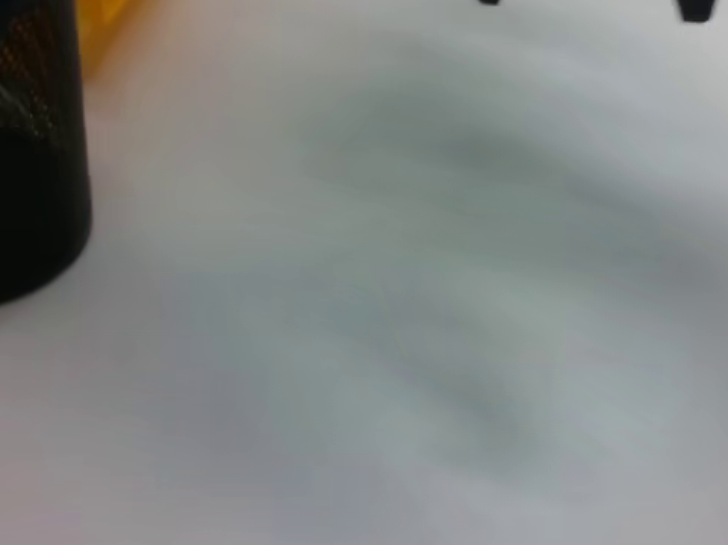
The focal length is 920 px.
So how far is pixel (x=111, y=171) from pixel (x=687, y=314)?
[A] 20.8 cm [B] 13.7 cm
[A]

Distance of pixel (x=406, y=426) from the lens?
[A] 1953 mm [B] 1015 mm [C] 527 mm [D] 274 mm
[D]

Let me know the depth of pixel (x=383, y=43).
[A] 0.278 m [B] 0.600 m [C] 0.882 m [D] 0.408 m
[D]

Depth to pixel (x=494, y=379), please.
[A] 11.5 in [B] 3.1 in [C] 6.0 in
[A]

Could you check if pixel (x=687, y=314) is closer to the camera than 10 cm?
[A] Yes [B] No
[B]

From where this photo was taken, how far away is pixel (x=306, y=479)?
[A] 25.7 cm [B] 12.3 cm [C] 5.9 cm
[A]

